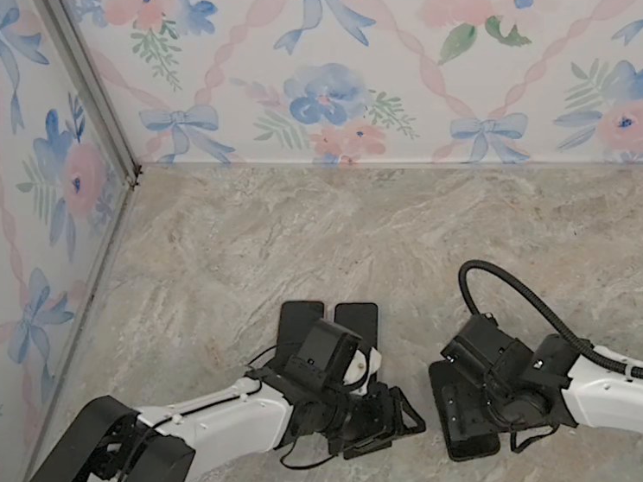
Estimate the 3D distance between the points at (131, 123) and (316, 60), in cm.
37.5
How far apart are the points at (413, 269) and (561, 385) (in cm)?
51.3
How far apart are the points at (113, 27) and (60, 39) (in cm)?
8.0
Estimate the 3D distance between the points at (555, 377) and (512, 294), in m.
0.451
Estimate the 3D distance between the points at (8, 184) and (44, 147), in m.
0.111
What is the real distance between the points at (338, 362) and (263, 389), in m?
0.120
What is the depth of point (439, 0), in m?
1.008
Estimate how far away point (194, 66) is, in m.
1.091
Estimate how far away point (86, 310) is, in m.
1.087
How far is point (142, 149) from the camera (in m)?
1.239
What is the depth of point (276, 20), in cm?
103.3
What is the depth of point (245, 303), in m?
1.047
